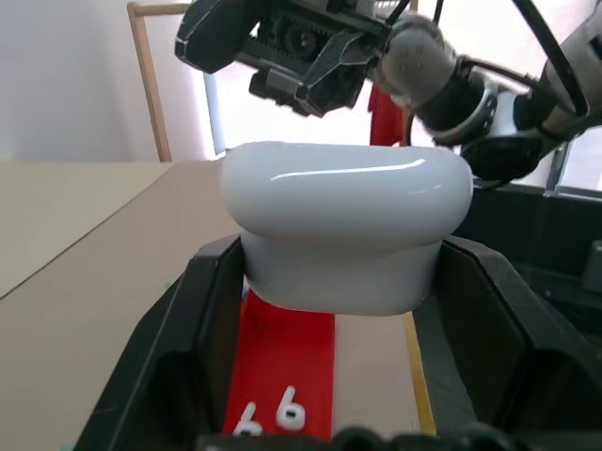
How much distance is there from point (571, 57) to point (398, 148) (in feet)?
0.90

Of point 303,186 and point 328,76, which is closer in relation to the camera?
point 303,186

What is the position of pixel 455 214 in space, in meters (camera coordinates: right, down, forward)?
(0.031, -0.002, 0.073)

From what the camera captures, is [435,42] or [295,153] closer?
[295,153]

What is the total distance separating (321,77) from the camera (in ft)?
0.49

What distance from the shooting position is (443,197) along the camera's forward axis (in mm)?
72

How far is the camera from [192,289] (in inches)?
2.84

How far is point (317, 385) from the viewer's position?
0.818ft

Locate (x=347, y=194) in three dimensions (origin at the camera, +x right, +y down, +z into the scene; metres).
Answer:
(0.009, -0.006, 0.073)

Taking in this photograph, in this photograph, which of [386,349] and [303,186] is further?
[386,349]

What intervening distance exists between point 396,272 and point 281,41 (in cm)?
12.7

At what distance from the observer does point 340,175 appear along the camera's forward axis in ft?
0.24

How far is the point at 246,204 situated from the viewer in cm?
7.6

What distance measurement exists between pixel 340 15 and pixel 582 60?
0.20 metres

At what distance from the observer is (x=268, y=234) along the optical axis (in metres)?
0.08

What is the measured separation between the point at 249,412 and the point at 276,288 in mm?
168

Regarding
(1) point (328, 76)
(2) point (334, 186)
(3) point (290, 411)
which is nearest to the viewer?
(2) point (334, 186)

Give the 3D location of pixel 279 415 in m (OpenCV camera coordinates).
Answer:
(-0.012, 0.117, 0.226)

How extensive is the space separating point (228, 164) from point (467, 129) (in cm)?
29.0

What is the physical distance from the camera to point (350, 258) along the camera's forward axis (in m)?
0.09

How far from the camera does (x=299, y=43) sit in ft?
0.55

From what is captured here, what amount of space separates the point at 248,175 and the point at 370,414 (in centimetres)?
21.0

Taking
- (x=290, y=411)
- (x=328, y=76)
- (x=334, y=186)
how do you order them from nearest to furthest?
(x=334, y=186)
(x=328, y=76)
(x=290, y=411)
